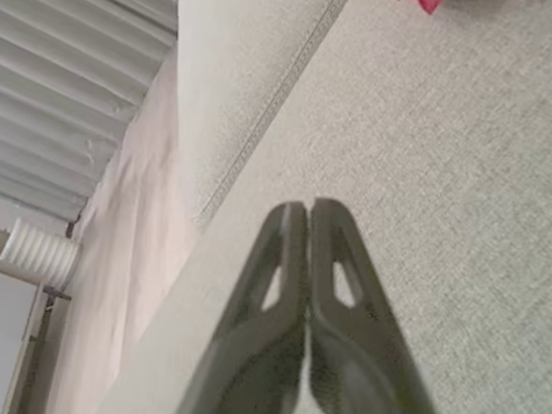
If I'm looking through this camera, how far away is the spot at (38, 76) in meters? Leave out the unit.
3.84
Distance from the spot at (97, 164) to the spot at (428, 155) in meters? Leave out the unit.
4.10
Based on this photo, what's the distance between the spot at (38, 76) and the spot at (295, 157) in meters? Leave out the unit.
3.81
